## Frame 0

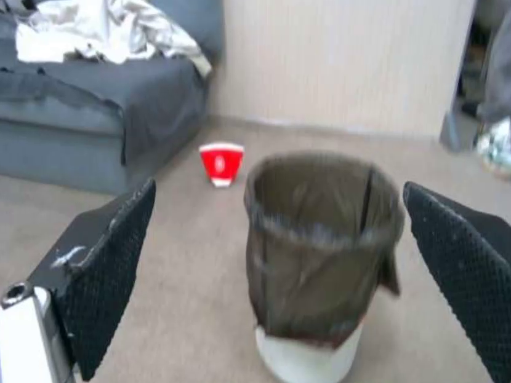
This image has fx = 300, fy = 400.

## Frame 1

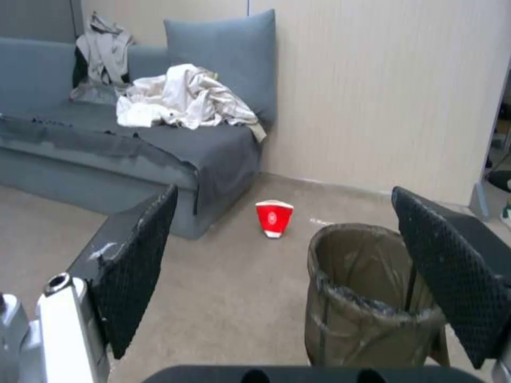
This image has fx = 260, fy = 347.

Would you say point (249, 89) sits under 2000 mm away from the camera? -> Yep
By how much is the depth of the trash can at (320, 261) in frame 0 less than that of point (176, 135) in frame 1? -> 640 mm
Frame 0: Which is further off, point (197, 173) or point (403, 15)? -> Point (403, 15)
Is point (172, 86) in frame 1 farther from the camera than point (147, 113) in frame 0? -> Yep
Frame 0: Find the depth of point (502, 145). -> 1226 mm
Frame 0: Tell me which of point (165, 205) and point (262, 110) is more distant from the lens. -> Point (262, 110)
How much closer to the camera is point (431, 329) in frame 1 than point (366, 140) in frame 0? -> 1034 mm
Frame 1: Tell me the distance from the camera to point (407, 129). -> 1343 mm
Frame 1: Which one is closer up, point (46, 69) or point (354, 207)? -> Point (354, 207)
